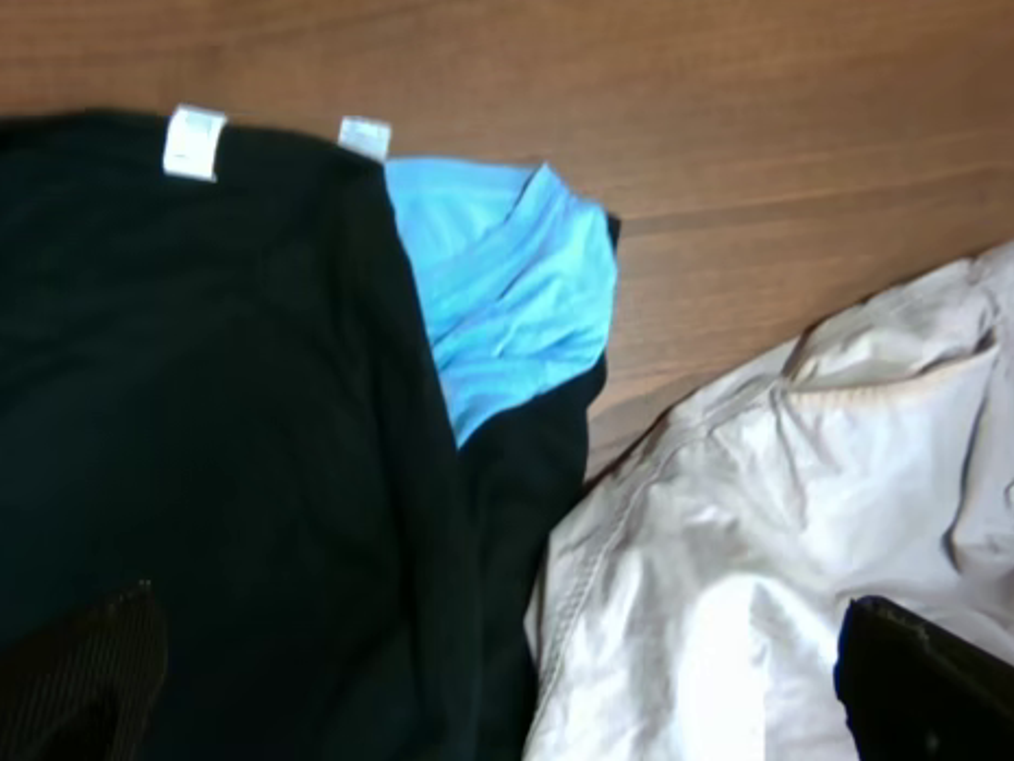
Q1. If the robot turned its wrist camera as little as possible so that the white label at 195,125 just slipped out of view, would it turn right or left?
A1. right

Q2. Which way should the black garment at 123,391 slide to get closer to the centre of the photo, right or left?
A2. right

